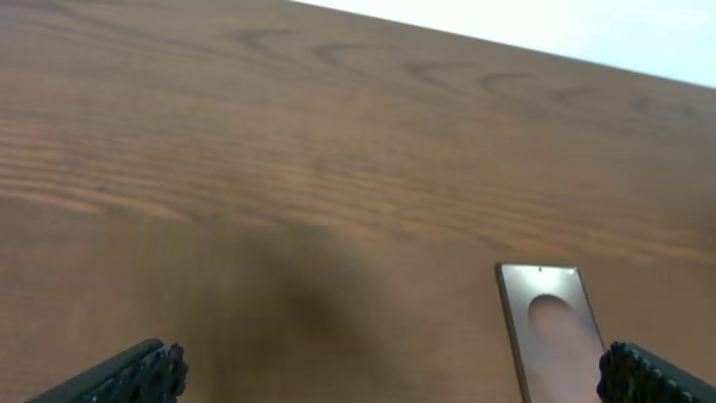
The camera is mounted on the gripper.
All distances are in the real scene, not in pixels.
The segment joining the point at 133,380 and the point at 375,156 has a length of 36.7 cm.
In this photo, of the point at 676,66 and the point at 333,120, the one closer to the camera is the point at 333,120.
From the viewpoint of this photo, the point at 133,380 is 8.6 cm away.
As the crow flies, the point at 686,154 to the point at 617,83 is 14.5 cm.
From where the picture was taken, the point at 314,354 is about 30.8 cm away.
In terms of distance to the camera, between the point at 686,154 and the point at 375,156 the larger belongs to the point at 686,154.
The point at 617,83 has a depth from the camera of 62.9 cm.
